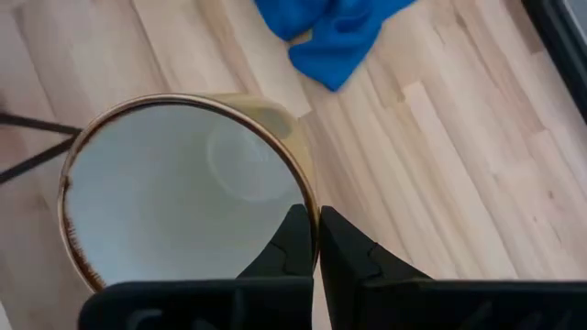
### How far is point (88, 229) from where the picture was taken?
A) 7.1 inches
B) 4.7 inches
B)

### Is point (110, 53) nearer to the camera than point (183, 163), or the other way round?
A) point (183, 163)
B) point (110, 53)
A)

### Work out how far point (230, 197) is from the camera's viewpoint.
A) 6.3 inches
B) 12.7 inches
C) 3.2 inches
A)

